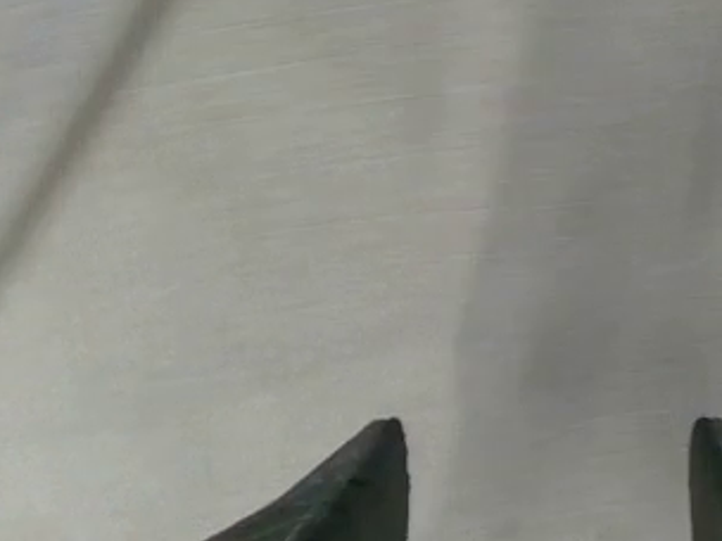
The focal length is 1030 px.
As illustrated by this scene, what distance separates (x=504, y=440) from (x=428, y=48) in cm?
7.1

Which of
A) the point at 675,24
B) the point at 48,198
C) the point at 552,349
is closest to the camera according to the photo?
the point at 675,24

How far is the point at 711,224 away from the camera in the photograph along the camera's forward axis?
0.167 metres

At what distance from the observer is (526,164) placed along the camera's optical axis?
0.173 meters

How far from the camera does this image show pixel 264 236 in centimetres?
19.1

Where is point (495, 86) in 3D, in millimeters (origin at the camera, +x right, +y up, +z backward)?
(23, 31, -172)

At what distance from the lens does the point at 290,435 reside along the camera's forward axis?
0.656 ft

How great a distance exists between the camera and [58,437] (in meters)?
0.214

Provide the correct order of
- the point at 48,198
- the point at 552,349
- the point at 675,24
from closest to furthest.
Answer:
the point at 675,24, the point at 552,349, the point at 48,198

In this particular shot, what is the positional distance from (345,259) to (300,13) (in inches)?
1.68

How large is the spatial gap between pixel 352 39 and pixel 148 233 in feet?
0.172

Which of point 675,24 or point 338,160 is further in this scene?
point 338,160

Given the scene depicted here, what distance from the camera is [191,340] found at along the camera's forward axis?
20.0cm

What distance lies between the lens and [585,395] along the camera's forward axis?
0.181 m

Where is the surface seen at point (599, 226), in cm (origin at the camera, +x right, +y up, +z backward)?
(4.1, 0.8, -17.2)

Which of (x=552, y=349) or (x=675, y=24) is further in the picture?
(x=552, y=349)

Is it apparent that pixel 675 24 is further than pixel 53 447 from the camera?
No

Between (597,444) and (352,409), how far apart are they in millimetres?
46

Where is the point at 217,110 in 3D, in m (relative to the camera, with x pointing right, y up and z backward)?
(-0.024, 0.028, -0.187)

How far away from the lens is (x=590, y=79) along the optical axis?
6.56 inches

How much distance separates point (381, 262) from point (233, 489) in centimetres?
5.6

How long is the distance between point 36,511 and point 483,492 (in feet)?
0.299

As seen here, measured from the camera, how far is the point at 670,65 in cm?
16.2
